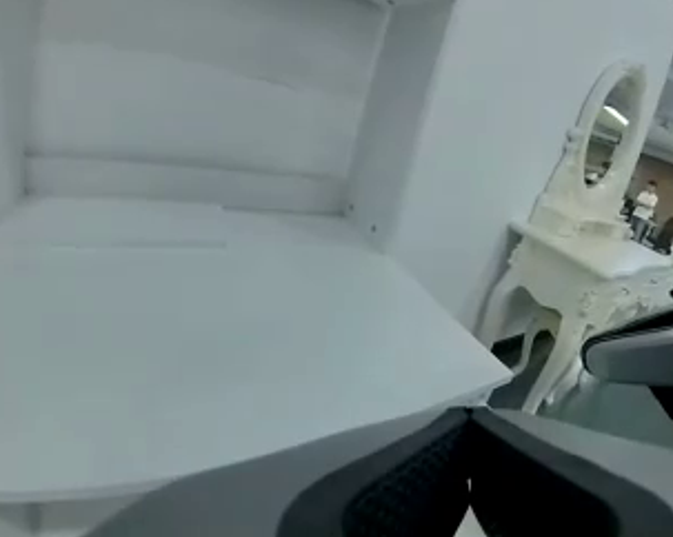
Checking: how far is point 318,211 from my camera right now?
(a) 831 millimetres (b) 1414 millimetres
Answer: a
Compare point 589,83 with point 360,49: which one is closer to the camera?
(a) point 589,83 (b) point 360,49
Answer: b
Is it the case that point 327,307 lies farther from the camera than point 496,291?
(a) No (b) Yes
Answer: a
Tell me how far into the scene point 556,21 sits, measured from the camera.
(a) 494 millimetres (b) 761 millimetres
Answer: b
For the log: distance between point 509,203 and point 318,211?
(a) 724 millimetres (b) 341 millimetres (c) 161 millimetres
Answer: a
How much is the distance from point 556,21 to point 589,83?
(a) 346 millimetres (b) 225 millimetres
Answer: a
